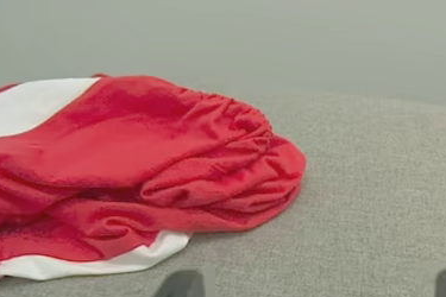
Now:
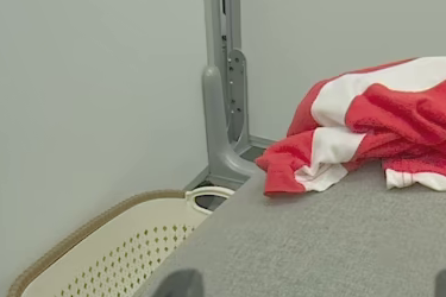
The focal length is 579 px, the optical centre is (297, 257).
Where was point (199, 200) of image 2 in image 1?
out of view
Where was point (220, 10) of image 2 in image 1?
out of view
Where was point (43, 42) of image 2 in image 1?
out of view
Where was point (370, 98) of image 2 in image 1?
out of view
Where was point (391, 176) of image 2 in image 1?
out of view
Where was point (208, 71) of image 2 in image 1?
out of view
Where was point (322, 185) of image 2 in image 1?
out of view
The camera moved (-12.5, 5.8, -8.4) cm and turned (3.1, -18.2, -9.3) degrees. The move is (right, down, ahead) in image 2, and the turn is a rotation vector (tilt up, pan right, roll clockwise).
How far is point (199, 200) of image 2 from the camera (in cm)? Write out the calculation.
In image 1: out of view, so can't triangulate
Depth by eye ≈ 81.4 cm
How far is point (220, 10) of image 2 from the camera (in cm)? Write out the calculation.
In image 1: out of view, so can't triangulate
Depth by eye ≈ 92.6 cm
